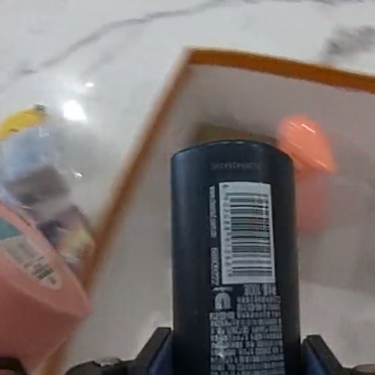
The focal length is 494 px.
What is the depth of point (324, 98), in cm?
30.3
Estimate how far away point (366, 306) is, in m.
0.331
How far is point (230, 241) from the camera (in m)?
0.134
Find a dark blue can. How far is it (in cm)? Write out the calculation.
Position in the image: (235, 258)
Endpoints: (174, 302), (297, 299)
Span in the image = √((297 − 174)² + (302 − 299)²) = 123 px
True span ≈ 3.5 cm
Distance from the camera = focal length × true span ÷ span in the image = 494 × 3.5 ÷ 123 = 14.1 cm
